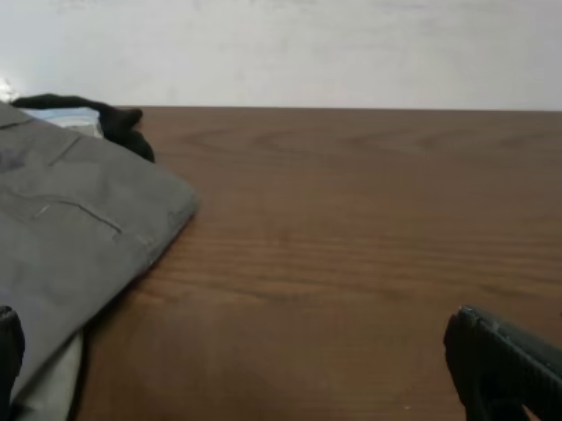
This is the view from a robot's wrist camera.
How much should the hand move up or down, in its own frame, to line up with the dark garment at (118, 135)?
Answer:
Down by 4.1 inches.
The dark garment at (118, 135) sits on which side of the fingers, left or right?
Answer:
Left.
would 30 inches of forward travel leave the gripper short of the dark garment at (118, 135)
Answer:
No.
